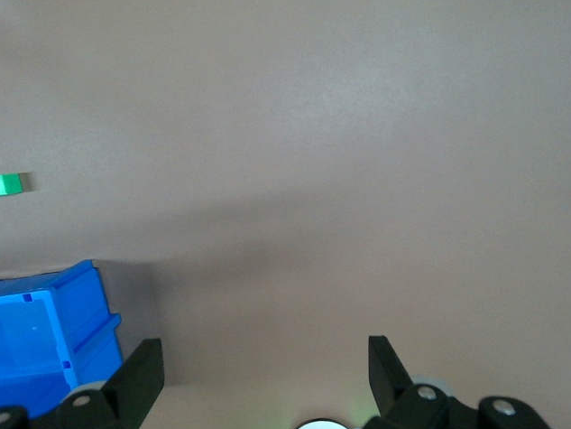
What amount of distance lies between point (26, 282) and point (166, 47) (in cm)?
47.3

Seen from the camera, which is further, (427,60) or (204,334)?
(204,334)

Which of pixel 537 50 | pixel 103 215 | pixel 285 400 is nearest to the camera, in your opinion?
pixel 537 50

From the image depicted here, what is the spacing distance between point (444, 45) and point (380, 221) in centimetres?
29.9

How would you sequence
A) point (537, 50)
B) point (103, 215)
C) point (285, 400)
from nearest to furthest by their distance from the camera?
point (537, 50) → point (103, 215) → point (285, 400)

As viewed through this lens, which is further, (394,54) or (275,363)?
(275,363)

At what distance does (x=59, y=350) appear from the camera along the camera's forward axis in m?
0.54

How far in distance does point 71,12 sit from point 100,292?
48.4 centimetres

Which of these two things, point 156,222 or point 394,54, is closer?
point 394,54

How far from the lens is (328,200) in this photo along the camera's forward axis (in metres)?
0.61

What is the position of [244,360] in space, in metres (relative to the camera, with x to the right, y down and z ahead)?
(-0.082, 0.288, 0.684)

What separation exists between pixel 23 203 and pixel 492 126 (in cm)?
83.8

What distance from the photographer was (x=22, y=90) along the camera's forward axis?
23.73 inches

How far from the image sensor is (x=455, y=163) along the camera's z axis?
58.2 centimetres

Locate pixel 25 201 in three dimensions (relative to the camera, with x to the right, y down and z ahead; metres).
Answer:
(-0.481, -0.023, 0.645)

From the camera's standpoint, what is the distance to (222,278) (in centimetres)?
65.1

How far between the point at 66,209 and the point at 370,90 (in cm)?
58.1

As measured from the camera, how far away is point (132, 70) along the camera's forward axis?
1.916ft

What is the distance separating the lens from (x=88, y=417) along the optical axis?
0.318ft

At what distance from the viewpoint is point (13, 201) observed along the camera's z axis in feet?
2.12

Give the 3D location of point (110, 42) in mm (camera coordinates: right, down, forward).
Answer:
(-290, -284, 576)

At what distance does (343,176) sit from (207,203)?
0.801 feet

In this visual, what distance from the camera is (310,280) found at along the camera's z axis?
2.104 ft
